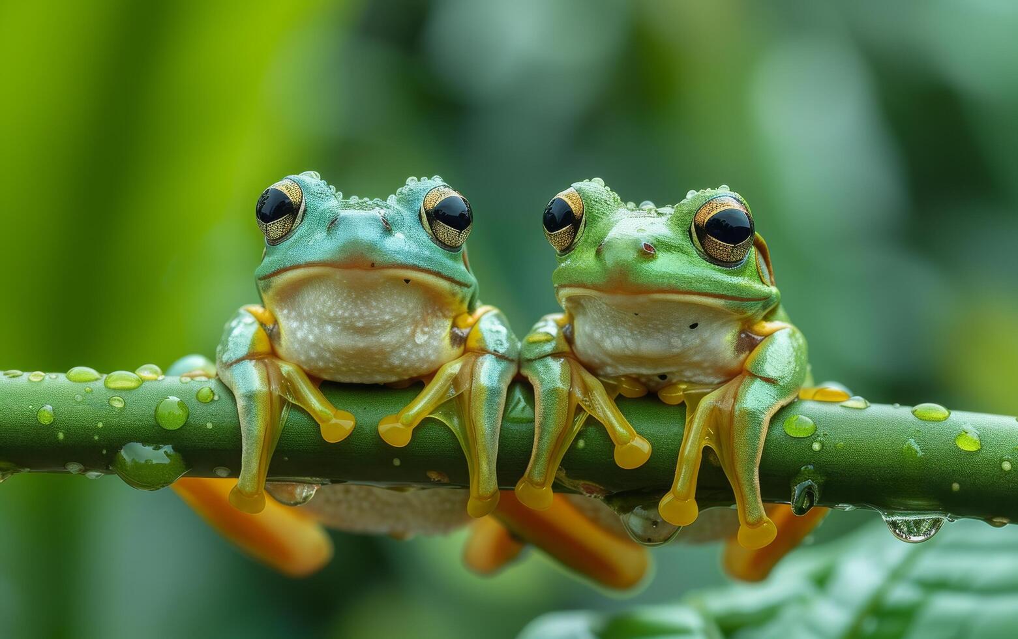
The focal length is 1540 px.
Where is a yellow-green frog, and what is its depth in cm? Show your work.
Location: (662, 338)
Opposite edges: (598, 179), (745, 546)
Size in pixels = √((745 - 598)² + (546 - 179)²) = 395 px
Physical size ≈ 4.2 cm
Depth = focal length · physical size / size in pixels = 1540 · 4.2 / 395 = 16.4 cm
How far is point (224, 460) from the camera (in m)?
0.152
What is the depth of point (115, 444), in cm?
14.6
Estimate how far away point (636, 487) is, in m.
0.154
